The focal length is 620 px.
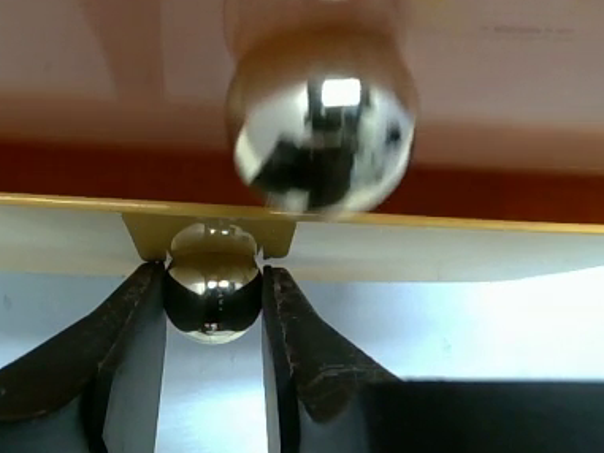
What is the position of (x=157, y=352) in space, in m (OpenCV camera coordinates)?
(-0.030, 0.026, 0.126)

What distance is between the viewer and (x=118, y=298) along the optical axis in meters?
0.12

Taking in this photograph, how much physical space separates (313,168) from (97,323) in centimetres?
5.3

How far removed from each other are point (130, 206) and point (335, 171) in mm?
61

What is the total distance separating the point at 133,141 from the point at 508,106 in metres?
0.06

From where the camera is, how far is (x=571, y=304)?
33.3cm

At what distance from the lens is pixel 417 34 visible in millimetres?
74

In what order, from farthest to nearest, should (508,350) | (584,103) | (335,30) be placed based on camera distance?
(508,350)
(584,103)
(335,30)

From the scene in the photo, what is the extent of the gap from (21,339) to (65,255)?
11.8 cm

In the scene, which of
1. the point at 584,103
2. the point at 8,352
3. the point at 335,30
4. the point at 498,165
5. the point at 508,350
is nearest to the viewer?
the point at 335,30

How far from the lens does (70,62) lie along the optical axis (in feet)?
0.26

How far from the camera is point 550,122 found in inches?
3.97

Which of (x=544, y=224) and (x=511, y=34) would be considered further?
(x=544, y=224)

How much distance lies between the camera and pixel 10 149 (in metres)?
0.11

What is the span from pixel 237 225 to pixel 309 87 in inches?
2.79

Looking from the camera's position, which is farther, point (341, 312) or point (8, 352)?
point (341, 312)

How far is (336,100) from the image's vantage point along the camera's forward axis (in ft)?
0.22

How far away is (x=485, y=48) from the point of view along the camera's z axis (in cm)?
7.8

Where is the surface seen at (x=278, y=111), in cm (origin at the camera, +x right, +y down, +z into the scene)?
(-0.3, -1.2, 6.7)

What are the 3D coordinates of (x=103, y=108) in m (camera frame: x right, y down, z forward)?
(-0.030, -0.018, 0.092)

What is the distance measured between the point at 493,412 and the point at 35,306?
0.825 feet

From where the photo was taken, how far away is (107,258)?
0.16 metres

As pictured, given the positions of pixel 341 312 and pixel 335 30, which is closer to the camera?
pixel 335 30
